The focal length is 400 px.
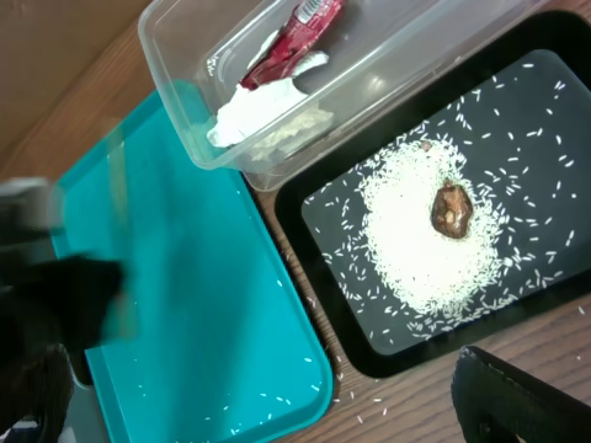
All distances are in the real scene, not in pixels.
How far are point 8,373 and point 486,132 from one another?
0.361 metres

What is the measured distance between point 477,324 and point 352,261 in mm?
112

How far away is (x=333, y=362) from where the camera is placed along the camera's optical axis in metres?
0.377

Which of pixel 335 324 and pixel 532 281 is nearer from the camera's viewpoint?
pixel 532 281

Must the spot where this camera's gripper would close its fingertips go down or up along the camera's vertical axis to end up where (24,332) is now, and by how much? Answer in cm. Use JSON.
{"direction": "down", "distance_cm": 3.4}

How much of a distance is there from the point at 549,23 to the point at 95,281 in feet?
1.298

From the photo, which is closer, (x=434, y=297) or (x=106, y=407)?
(x=434, y=297)

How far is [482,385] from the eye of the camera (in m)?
0.087

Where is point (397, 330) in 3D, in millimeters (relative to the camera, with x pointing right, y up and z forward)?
(88, -95, 357)

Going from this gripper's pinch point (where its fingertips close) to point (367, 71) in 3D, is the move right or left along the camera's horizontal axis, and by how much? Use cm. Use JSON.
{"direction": "right", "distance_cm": 6.5}

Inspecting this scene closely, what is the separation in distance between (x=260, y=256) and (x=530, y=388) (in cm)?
35.0

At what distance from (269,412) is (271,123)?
28.1cm

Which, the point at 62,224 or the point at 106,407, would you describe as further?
the point at 62,224

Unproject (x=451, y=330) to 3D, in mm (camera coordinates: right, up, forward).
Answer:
(127, -90, 341)

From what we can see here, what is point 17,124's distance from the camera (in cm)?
57.5

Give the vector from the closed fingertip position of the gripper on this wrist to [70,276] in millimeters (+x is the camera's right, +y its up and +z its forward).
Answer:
(-145, -3, 166)

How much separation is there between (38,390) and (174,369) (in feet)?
1.322

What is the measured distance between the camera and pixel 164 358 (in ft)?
1.490

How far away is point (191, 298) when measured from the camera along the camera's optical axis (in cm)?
44.6

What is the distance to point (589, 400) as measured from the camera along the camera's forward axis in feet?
0.995

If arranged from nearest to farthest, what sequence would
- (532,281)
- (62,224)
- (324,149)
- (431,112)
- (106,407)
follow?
1. (532,281)
2. (431,112)
3. (324,149)
4. (106,407)
5. (62,224)

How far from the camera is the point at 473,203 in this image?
34.2 cm

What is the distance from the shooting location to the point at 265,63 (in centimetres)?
38.2

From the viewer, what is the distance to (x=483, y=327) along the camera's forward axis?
329 mm

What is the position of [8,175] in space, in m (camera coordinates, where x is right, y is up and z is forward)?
(-0.473, 0.076, 0.615)

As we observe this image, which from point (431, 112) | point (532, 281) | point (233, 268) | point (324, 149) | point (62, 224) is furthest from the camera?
point (62, 224)

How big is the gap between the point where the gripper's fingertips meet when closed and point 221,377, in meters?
0.361
